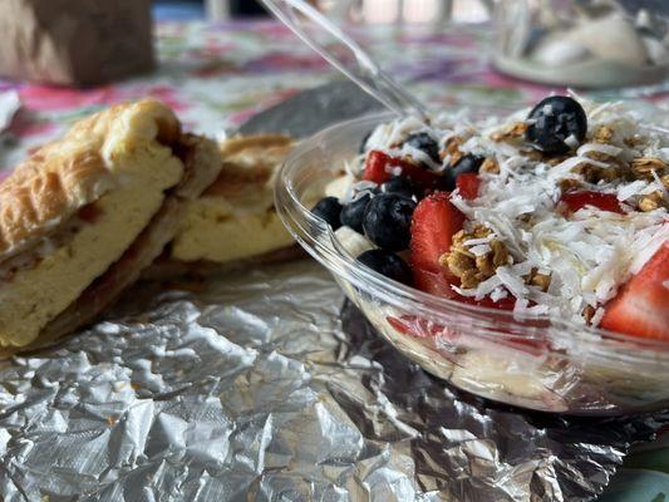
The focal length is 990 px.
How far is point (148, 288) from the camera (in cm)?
34.0
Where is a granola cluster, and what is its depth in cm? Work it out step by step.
Position in the image: (471, 261)
Edges: (443, 266), (505, 247)
Size in pixels = √((505 − 443)² + (266 − 247)²) = 65 px
True size ≈ 1.7 cm
Distance = focal length × true size ÷ size in pixels = 990 × 1.7 ÷ 65 = 25.9 cm
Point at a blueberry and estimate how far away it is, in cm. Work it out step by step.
Position in the image: (556, 124)
Edges: (531, 143), (580, 106)
Size in pixels = √((580 − 531)² + (143 − 106)²) = 61 px
True size ≈ 1.8 cm
Distance = focal length × true size ÷ size in pixels = 990 × 1.8 ÷ 61 = 29.2 cm
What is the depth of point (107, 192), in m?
0.31
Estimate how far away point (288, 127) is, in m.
0.44
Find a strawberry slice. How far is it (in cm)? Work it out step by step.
Position in the image: (433, 242)
Edges: (431, 291), (437, 192)
Size in pixels = √((437 − 431)² + (291 − 192)²) = 99 px
True size ≈ 2.7 cm
Distance = focal length × true size ÷ size in pixels = 990 × 2.7 ÷ 99 = 27.0 cm
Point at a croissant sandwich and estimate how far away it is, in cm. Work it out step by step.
Position in the image: (234, 213)
Edges: (187, 274), (286, 137)
Size in pixels = √((286 − 187)² + (274 − 137)²) = 169 px
True size ≈ 5.9 cm
Distance = focal length × true size ÷ size in pixels = 990 × 5.9 ÷ 169 = 34.6 cm
